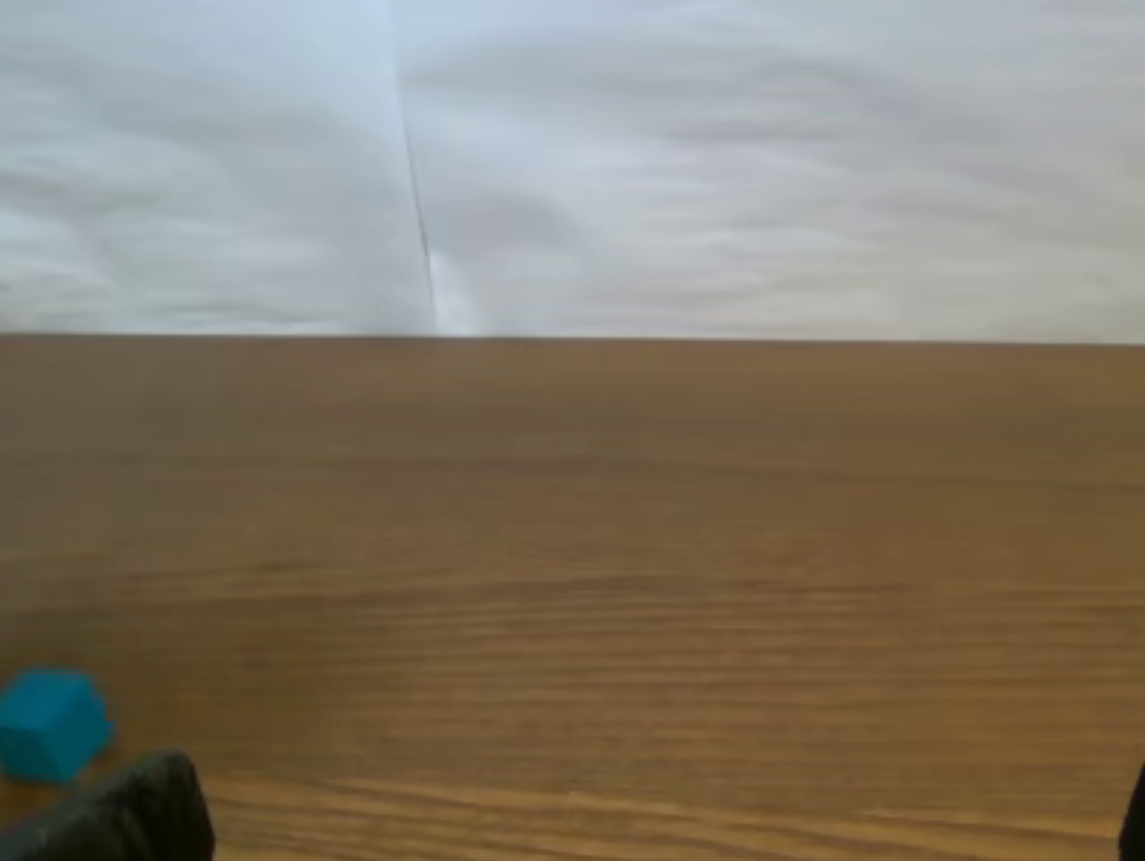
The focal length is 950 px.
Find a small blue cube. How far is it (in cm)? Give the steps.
Pixel: (45, 731)
Endpoints: (4, 768), (91, 682)
Apparent span = √((91 − 4)² + (768 − 682)²) = 122 px
Real span ≈ 4.0 cm
Distance = focal length × real span / apparent span = 950 × 4.0 / 122 = 31.1 cm
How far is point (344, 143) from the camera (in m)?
0.59
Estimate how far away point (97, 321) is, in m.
0.68
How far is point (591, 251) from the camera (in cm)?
60.9
